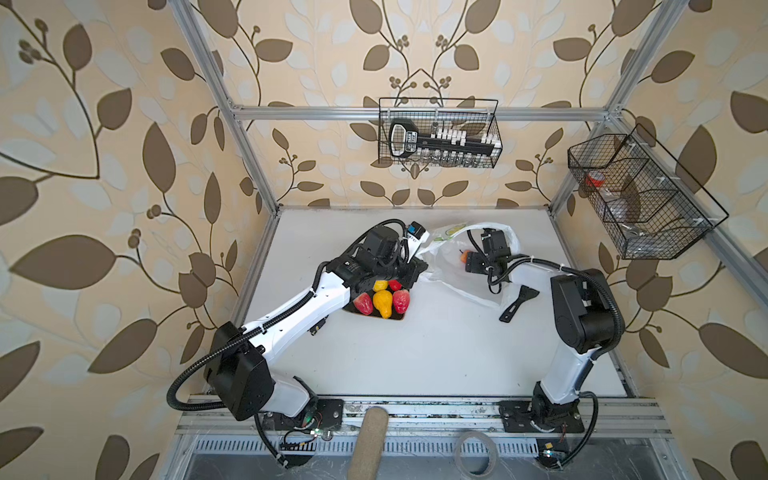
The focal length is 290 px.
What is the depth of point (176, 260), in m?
0.733
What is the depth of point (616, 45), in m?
0.800
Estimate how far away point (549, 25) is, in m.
0.769
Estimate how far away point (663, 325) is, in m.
0.768
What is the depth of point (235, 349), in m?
0.469
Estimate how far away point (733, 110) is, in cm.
60.6
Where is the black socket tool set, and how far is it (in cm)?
(453, 146), 83.8 cm
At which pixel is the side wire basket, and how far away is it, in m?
(651, 208), 0.741 m
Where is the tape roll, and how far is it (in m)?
(492, 449), 0.697 m
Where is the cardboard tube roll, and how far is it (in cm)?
(368, 449), 67.9 cm
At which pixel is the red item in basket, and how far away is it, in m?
(595, 179), 0.892 m
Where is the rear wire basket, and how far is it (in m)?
(406, 137), 0.850 m
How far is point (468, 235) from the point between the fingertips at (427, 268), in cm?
15.9
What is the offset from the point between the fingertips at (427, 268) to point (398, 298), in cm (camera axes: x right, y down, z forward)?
-7.3, 10.9, 14.5
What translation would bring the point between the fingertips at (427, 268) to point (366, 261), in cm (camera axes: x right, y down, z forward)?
-14.2, -3.1, -16.8
